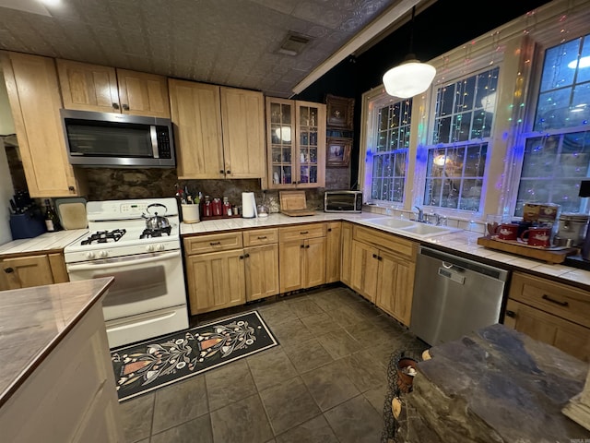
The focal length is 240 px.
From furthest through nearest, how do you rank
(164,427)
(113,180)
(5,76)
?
(113,180) → (5,76) → (164,427)

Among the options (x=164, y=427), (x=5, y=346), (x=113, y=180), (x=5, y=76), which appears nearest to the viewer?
(x=5, y=346)

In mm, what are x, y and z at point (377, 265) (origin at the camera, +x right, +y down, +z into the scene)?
(840, 446, 2418)

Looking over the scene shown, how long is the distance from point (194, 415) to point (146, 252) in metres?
1.22

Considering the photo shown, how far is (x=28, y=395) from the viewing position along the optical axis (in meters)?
0.59

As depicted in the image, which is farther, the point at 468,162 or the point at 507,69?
the point at 468,162

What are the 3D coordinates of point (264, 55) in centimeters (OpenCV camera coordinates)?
(-25, -134, 193)

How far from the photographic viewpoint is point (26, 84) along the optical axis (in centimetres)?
184

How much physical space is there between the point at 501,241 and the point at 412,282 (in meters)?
0.70

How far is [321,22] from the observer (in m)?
1.51

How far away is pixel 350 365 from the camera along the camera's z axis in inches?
72.6

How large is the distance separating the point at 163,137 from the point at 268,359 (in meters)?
2.16

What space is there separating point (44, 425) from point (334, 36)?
2335 millimetres

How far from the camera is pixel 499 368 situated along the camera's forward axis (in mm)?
739

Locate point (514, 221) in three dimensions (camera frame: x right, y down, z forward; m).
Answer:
(1.80, 0.00, 1.94)

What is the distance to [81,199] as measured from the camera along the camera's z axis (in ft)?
7.47

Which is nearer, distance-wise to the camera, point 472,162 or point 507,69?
point 507,69

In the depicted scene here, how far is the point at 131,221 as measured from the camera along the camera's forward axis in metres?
2.36

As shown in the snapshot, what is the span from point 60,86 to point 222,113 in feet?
4.17

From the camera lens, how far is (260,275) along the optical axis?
102 inches

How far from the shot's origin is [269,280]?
2.65m

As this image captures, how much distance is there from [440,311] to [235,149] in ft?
8.00

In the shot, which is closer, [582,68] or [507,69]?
[582,68]
